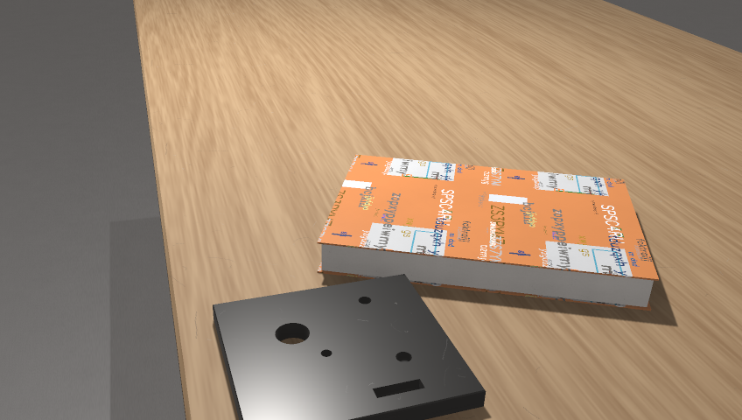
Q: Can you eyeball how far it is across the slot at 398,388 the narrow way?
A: approximately 0.6 centimetres
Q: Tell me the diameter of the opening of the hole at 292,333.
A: approximately 1.6 centimetres
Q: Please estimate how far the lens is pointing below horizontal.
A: approximately 28°
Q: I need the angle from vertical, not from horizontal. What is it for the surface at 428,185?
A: approximately 90°
